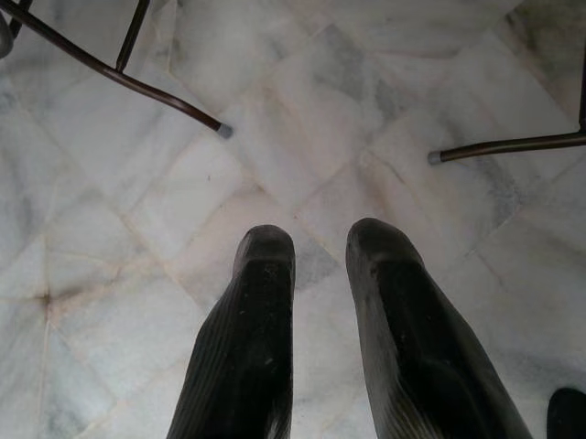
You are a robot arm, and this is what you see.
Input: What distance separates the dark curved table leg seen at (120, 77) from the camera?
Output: I'd say 69.6 centimeters.
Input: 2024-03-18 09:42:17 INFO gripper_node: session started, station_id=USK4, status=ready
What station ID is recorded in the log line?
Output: USK4
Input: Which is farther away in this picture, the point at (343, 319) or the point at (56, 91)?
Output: Probably the point at (56, 91).
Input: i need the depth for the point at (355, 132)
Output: The camera is 77.4 centimeters from the point at (355, 132).
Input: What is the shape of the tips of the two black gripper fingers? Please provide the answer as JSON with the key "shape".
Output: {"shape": "rounded"}
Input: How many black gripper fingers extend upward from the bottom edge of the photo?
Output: Two fingers
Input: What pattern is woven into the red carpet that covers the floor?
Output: The floor is not covered by a red carpet; it is pale, marble-like stone with grey markings.
